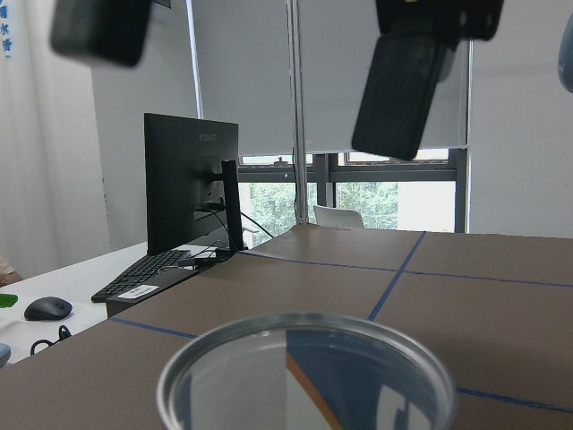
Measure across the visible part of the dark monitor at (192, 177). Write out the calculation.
True size ≈ 30.9 cm
Opposite edges: (191, 118), (195, 238)
Apparent size = √((195 - 191)² + (238 - 118)²) = 120 px
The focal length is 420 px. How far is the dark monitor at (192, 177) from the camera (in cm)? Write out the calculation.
Distance from the camera = focal length × true size / apparent size = 420 × 30.9 / 120 = 108.2 cm
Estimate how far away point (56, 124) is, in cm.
216.5
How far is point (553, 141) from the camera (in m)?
1.995
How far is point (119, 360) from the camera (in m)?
0.546
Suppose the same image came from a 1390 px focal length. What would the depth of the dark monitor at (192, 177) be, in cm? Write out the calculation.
Distance from the camera = focal length × true size / apparent size = 1390 × 30.9 / 120 = 357.9 cm
